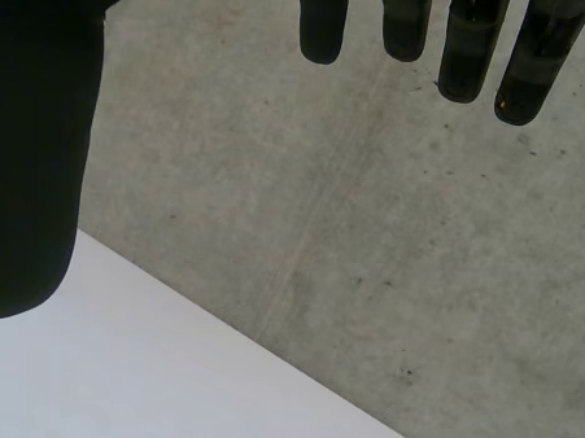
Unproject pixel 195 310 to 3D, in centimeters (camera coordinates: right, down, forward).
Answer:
(-14.4, 13.6, 75.8)

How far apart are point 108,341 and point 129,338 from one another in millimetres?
30

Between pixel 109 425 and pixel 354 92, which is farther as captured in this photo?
pixel 354 92

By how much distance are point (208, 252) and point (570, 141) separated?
1.673ft

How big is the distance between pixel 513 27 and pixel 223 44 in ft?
1.329

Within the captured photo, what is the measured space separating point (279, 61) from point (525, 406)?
56.2 cm

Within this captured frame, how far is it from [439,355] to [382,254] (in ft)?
0.486

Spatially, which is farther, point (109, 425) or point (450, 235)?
point (450, 235)

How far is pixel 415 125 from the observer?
0.664 m

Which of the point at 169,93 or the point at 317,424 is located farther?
the point at 169,93

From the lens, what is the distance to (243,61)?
766 millimetres

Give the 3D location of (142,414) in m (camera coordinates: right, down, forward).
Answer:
(-0.137, 0.178, 0.461)

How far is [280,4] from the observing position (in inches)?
29.32

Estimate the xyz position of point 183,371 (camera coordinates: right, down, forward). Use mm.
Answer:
(-121, 170, 567)

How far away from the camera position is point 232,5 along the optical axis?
776 millimetres

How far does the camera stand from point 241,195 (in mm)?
759

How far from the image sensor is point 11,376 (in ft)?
1.430

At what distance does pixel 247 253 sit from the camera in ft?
2.470

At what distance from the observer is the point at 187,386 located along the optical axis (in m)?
0.538

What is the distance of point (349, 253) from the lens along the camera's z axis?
693mm

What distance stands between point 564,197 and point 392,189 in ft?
0.675
